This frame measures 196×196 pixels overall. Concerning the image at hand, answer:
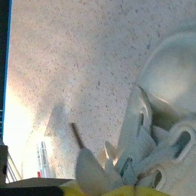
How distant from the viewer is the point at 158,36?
0.201 metres

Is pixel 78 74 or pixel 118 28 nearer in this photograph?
pixel 118 28

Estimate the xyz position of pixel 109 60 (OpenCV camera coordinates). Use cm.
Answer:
(1.3, -4.1, 26.2)

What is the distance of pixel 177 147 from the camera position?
12.1cm

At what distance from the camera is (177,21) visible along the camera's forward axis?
0.601 feet

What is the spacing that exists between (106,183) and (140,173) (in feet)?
0.070

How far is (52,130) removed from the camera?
39.6cm

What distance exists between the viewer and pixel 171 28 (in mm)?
188

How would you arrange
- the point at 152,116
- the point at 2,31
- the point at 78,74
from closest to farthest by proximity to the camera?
1. the point at 152,116
2. the point at 78,74
3. the point at 2,31

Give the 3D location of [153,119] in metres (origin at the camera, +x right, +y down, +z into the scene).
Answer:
(0.035, 0.013, 0.143)

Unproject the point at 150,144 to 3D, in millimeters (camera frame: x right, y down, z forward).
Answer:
(31, 28, 137)

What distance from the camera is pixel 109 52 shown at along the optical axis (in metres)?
0.262

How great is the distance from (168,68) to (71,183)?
3.18 inches

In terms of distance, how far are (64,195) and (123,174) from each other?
0.040 metres

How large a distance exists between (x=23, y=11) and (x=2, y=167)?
1.360 feet

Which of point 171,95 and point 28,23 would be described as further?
point 28,23

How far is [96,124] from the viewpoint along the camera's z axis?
285 millimetres

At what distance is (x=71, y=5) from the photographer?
0.333 metres

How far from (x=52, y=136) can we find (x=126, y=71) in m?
0.211

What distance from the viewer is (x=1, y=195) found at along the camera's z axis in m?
0.111

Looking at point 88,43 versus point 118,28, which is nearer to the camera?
point 118,28

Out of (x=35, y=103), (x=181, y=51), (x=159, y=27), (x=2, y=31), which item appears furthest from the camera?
(x=2, y=31)

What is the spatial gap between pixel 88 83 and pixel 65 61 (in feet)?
0.232
